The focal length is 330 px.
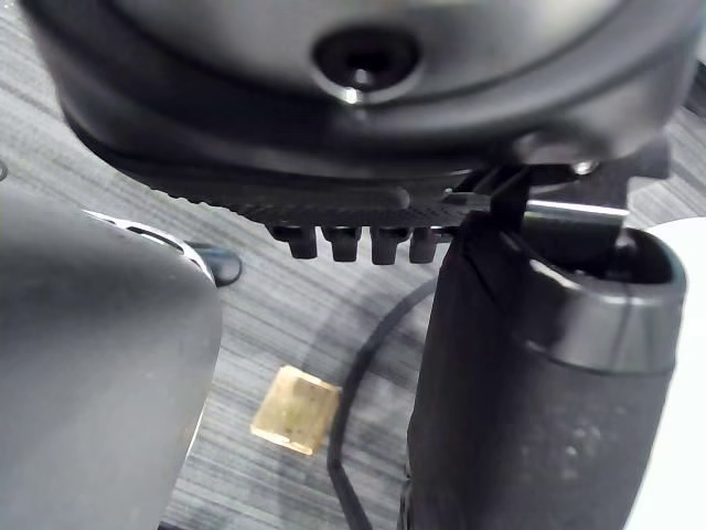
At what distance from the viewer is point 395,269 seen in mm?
653

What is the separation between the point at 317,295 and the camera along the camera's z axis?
61.1cm

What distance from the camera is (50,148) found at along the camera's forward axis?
1.661 ft

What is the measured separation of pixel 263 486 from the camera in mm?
575

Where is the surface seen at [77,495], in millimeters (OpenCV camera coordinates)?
(-80, 58, 89)

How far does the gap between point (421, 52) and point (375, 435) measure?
0.67 metres

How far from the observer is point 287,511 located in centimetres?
58.4

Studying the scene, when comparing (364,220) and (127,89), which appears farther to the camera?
(364,220)

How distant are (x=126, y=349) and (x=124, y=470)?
0.131ft

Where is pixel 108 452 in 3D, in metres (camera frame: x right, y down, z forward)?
(-0.080, 0.051, 0.101)

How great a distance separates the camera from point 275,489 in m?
0.58

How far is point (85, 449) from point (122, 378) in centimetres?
2.2

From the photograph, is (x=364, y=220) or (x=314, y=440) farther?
(x=314, y=440)

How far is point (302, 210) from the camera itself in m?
0.08

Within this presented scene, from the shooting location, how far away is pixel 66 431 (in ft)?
0.28

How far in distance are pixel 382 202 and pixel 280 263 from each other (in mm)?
554

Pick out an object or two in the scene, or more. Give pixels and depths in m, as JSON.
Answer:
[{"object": "small yellowish square plate", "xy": [295, 411], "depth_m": 0.593}]
